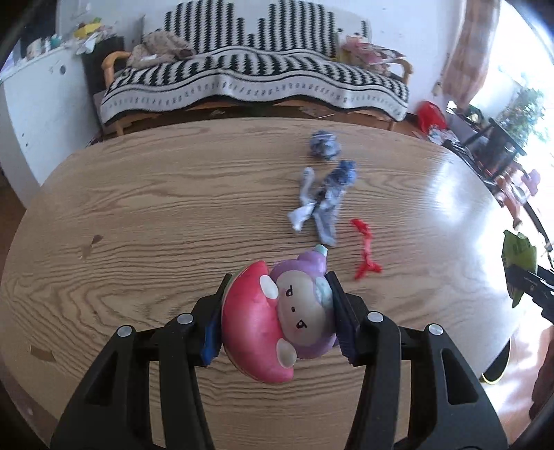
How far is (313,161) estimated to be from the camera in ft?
1.074

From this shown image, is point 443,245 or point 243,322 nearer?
point 243,322

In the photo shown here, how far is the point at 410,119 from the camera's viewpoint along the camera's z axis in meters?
1.849

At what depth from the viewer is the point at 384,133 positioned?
447 millimetres

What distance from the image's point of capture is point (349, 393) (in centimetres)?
13.6

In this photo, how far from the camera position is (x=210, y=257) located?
20.9 centimetres

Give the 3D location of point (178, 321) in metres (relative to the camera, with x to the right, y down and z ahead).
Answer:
(-0.039, 0.038, 0.070)

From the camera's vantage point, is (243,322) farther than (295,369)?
No

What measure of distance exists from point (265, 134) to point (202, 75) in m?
0.672

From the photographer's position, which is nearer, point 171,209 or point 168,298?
point 168,298

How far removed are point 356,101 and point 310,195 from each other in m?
0.969

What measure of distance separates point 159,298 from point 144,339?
13.0 centimetres

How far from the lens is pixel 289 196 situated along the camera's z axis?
27.2 cm

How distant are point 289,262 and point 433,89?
2704 mm

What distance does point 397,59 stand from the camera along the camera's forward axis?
0.860 meters

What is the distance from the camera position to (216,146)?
332 millimetres

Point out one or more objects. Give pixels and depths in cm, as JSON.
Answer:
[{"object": "squishy toy", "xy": [274, 323], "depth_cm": 8.3}, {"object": "crumpled blue-and-white paper ball", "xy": [324, 144], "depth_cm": 30.2}, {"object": "red plastic scrap", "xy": [364, 249], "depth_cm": 21.7}, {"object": "wooden table", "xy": [138, 215], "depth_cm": 23.1}]

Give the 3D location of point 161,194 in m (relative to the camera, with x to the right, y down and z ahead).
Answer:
(-0.157, -0.040, 0.255)
